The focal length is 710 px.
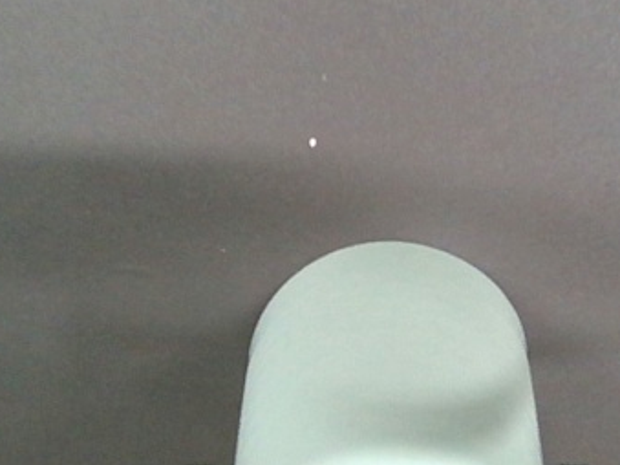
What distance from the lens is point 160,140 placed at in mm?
183

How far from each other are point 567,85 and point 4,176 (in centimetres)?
14.2

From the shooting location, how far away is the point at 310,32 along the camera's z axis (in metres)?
0.173

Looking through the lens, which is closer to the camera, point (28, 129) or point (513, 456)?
point (513, 456)

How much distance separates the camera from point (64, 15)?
6.98 inches

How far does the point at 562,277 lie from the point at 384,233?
5.0cm

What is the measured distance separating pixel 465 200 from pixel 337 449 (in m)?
0.084

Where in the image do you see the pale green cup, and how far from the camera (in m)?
[383, 451], 0.115 m

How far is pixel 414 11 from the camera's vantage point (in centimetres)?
16.9

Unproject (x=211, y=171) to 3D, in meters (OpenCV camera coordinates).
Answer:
(-0.024, -0.015, 0.184)

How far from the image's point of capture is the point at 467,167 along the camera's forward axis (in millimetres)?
178

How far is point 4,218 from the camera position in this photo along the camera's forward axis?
192 mm

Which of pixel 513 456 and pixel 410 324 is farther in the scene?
pixel 410 324

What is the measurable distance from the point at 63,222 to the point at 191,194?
34mm

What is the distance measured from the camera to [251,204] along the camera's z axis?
7.31 inches

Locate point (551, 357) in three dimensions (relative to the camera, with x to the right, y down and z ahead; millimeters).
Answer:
(68, 35, 190)

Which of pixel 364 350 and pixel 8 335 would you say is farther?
pixel 8 335

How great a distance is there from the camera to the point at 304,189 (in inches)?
7.22
